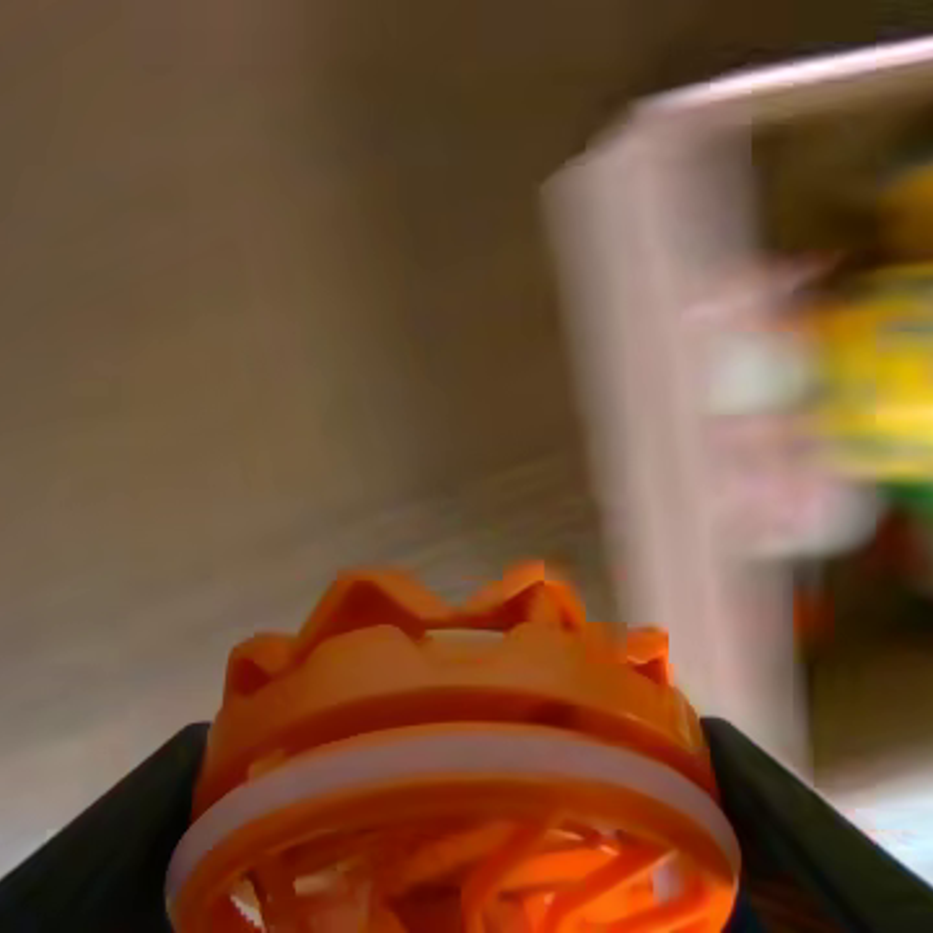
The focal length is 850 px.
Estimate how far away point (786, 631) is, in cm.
31.2
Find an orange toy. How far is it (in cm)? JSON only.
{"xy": [457, 778], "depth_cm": 6.4}
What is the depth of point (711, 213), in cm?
29.6
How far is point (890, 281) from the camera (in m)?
0.237
